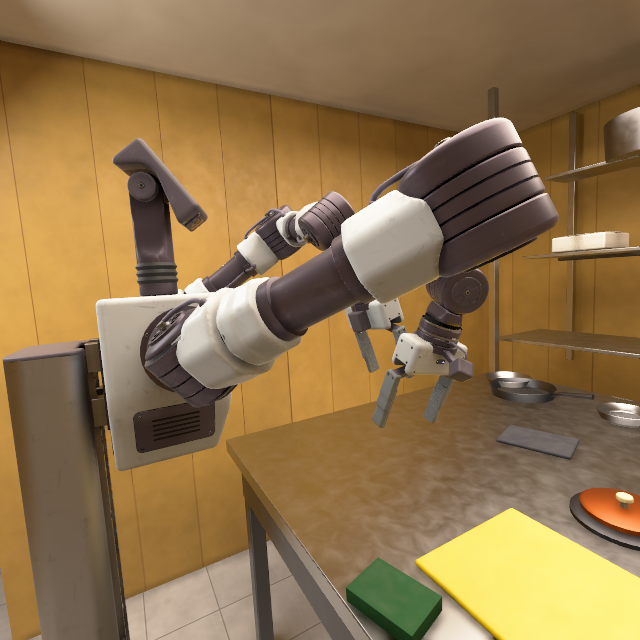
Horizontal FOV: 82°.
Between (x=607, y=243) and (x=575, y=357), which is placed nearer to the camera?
(x=607, y=243)

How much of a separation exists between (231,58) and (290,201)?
0.683m

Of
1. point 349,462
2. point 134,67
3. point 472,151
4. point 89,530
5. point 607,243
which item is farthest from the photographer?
point 607,243

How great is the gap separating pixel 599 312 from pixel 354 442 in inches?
78.07

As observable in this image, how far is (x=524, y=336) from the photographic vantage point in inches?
81.37

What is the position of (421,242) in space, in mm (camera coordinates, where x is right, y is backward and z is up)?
(78, -284, 60)

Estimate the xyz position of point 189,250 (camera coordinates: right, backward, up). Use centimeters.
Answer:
(-63.6, -179.2, 33.9)

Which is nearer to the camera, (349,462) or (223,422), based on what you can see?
(223,422)

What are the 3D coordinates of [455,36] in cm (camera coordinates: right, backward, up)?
(56.8, -154.0, 118.8)

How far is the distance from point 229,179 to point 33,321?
1.076 m

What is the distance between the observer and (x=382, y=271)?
0.301m

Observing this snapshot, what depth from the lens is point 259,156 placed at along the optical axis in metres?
1.926

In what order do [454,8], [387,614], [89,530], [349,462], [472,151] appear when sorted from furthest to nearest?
[454,8]
[349,462]
[387,614]
[89,530]
[472,151]

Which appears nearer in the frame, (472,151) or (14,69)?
(472,151)

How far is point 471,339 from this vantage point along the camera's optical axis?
2822 millimetres

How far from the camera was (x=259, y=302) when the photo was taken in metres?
0.365

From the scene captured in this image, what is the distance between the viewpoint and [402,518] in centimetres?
90.8

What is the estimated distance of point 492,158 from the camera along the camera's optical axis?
0.255 m

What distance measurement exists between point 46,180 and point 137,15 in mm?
724

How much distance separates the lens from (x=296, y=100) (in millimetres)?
2003

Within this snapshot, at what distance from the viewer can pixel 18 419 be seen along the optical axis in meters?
0.485

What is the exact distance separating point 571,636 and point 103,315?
85.9 cm

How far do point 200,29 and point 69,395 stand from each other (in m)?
1.522
